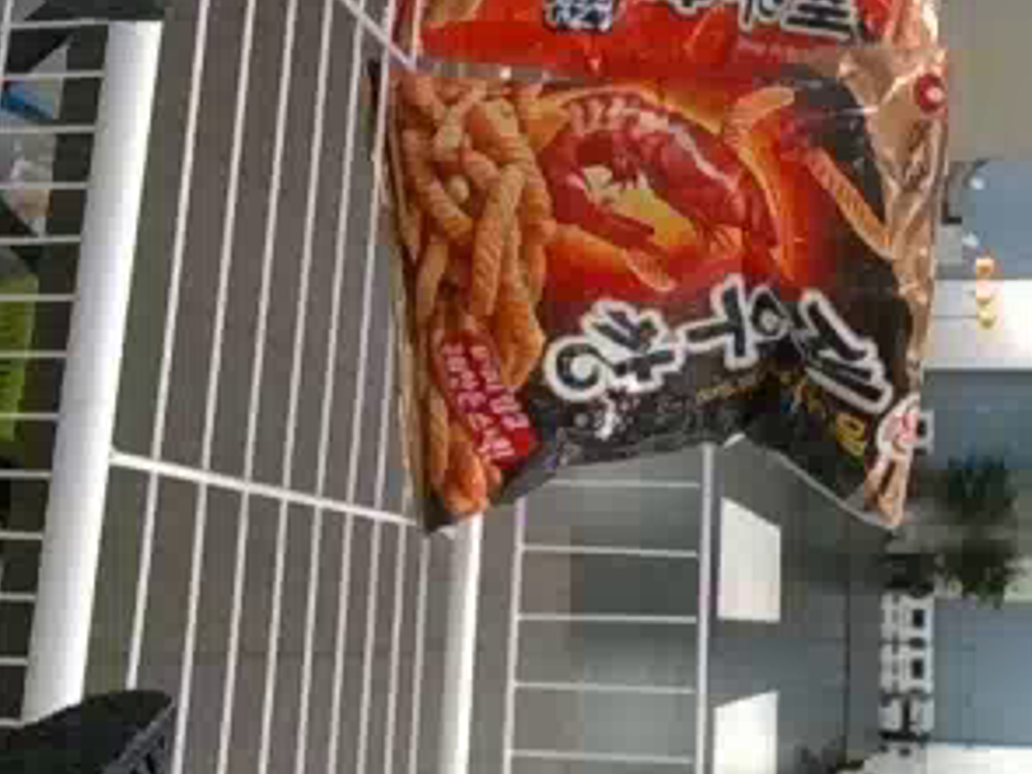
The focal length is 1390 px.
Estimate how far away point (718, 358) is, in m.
0.477
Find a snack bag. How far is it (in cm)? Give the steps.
Location: (652, 260)
Opposite edges: (404, 287), (928, 287)
Apparent span = 928 - 404 = 524 px
Real span: about 18.2 cm
Depth = focal length * real span / apparent span = 1390 * 18.2 / 524 = 48.3 cm
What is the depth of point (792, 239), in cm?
45.6
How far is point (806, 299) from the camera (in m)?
0.458
